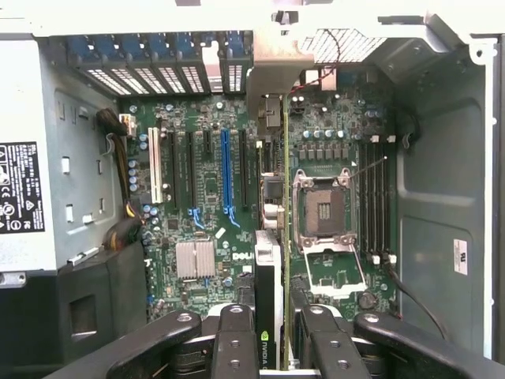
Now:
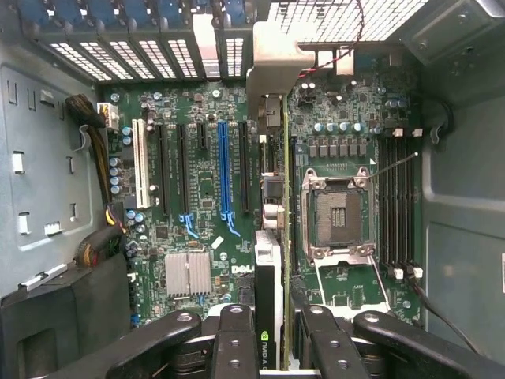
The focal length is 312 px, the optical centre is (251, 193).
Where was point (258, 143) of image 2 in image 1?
[255, 148]
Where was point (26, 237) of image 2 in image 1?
[71, 224]
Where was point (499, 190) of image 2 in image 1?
[451, 187]
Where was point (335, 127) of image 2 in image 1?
[322, 134]
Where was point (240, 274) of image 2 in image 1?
[240, 260]
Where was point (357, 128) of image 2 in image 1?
[340, 134]
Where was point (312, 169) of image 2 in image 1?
[301, 170]
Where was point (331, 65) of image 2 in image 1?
[316, 83]
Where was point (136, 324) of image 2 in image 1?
[150, 303]
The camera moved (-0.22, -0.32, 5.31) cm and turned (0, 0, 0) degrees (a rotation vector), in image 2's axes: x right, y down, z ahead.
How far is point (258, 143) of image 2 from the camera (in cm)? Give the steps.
Match in image 1: (255, 148)
Lens distortion: small
Corrected for the turn = (255, 148) rotated by (0, 0, 0) degrees = (255, 148)
Parallax in y = 148 - 143 = 5 px, too small to triangulate
Estimated depth ≈ 31.6 cm
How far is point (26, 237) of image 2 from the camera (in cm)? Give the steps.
Match in image 1: (71, 224)
Lens distortion: small
Corrected for the turn = (71, 224) rotated by (0, 0, 0) degrees = (71, 224)
Parallax in x = 71 - 26 = 45 px
Pixels from centre = 71 - 251 = -180 px
Depth = (focal length * move right - pixels from centre * move ahead) / parallax = (312 * (-0.22) - (-180) * 5.31) / 45 = (-68.64 - (-955.8)) / 45 = 887.16 / 45 = 19.7 cm
